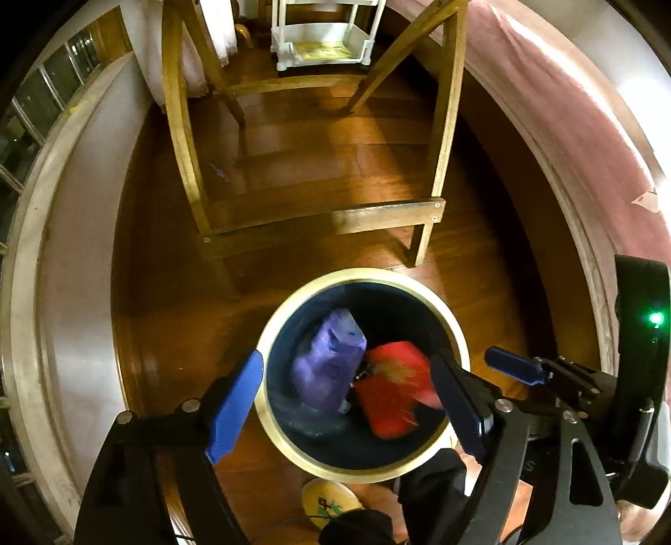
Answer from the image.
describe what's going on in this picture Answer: a wide-angle view looks down past a gripper at a round bin on a shiny wooden floor, with a person's feet below it and a wooden frame just beyond.
How far away from the viewer does the purple scrap at x=219, y=172 sit (m)? A rough figure will do. Answer: ~0.56 m
Give the depth of the patterned slipper at x=331, y=499 relative to the camera. (Unit: m) A rough figure will do. Answer: ~0.37 m
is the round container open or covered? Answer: it's open at the top, with no lid on it.
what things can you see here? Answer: there's a round bin with purple and red items in it, a wooden frame, a white rolling cart, a pink-covered bed, a window and black gripper parts with blue pads.
Checking: how far is the round bin at x=293, y=302 from my camera right now (m)? A rough figure will do. Answer: ~0.26 m
